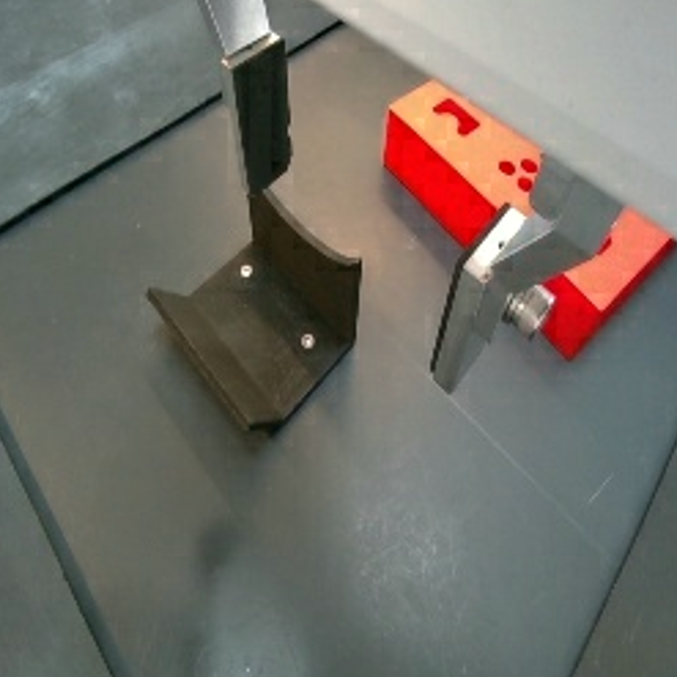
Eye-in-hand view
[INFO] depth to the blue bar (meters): not in view
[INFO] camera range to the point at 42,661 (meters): 0.216
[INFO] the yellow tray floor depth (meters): no yellow tray floor visible
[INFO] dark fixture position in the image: 264,330
